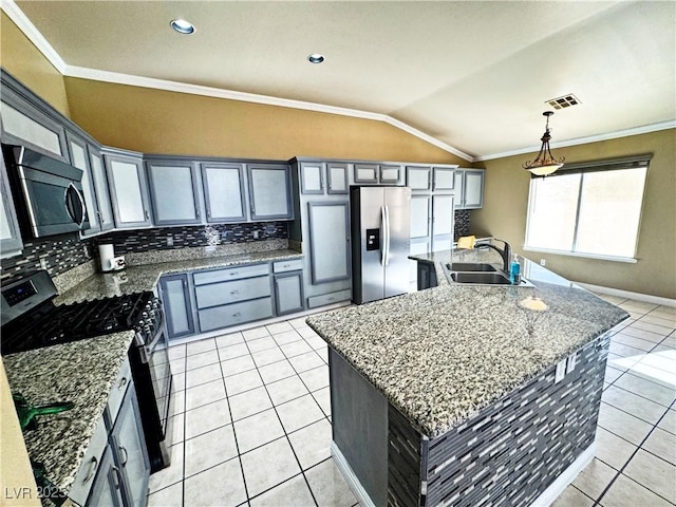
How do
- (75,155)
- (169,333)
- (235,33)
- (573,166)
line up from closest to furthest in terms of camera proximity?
1. (75,155)
2. (235,33)
3. (169,333)
4. (573,166)

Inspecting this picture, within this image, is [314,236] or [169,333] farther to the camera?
[314,236]

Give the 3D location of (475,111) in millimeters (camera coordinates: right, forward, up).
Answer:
(1895, 3797, 1953)

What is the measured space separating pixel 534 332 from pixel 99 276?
3.54 m

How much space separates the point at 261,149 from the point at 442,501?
3.75 meters

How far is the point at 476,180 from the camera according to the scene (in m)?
5.42

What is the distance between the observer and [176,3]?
1948mm

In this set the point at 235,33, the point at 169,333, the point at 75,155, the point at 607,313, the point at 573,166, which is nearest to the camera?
the point at 607,313

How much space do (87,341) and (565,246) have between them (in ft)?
19.6

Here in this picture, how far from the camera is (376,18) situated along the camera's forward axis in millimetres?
2174

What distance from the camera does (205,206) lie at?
3.16 metres

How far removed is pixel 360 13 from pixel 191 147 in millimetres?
2313

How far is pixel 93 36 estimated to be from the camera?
2.25 meters

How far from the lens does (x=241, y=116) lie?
11.4 feet

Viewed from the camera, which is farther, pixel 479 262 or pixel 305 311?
pixel 305 311

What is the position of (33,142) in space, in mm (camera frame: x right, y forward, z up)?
(-1577, 1429, 577)

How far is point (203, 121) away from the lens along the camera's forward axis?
3303mm

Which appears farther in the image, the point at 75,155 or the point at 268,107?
the point at 268,107

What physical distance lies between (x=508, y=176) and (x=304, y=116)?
12.7 feet

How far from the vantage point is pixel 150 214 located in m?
2.92

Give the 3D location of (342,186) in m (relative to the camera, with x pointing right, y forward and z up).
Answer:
(0.06, 3.68, 0.89)

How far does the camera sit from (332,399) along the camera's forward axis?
153 centimetres

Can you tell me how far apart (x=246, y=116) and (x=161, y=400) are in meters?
3.21
